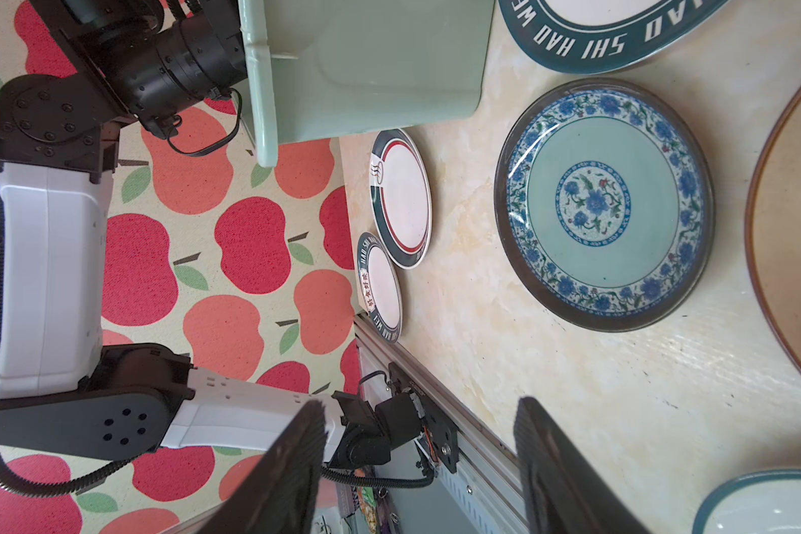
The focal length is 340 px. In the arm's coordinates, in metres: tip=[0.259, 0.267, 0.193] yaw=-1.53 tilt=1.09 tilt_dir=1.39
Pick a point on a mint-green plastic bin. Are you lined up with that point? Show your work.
Mint-green plastic bin: at (364, 11)
Spot straight below the gripper: (698, 286)
Offset right in the picture ≈ -0.163 m
Offset up in the picture ≈ 0.140 m
Picture right, in the arm's axes = (cos(yaw), sin(yaw)) = (cos(-1.53), sin(-1.53)) = (0.041, -0.999)
Picture up, in the arm's axes = (-sin(yaw), cos(yaw)) = (0.999, 0.041)
Move = offset right × picture right + offset up × picture up = -0.163 × (0.041, -0.999) + 0.140 × (0.999, 0.041) = (0.133, 0.169) m
New position = tip + move = (0.259, 0.267) + (0.133, 0.169) = (0.392, 0.436) m
Distance to move = √(0.133² + 0.169²) = 0.215 m
Lined up (within 0.02 m)? 0.215 ≥ 0.02, so no
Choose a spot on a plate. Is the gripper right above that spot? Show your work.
Plate: at (603, 185)
Spot straight below the gripper: (698, 286)
Offset right in the picture ≈ -0.064 m
Offset up in the picture ≈ 0.038 m
Picture right, in the arm's axes = (cos(yaw), sin(yaw)) = (cos(-1.53), sin(-1.53)) = (0.041, -0.999)
Picture up, in the arm's axes = (-sin(yaw), cos(yaw)) = (0.999, 0.041)
Move = offset right × picture right + offset up × picture up = -0.064 × (0.041, -0.999) + 0.038 × (0.999, 0.041) = (0.035, 0.065) m
New position = tip + move = (0.259, 0.267) + (0.035, 0.065) = (0.294, 0.332) m
Distance to move = √(0.035² + 0.065²) = 0.074 m
Lined up (within 0.02 m)? 0.074 ≥ 0.02, so no
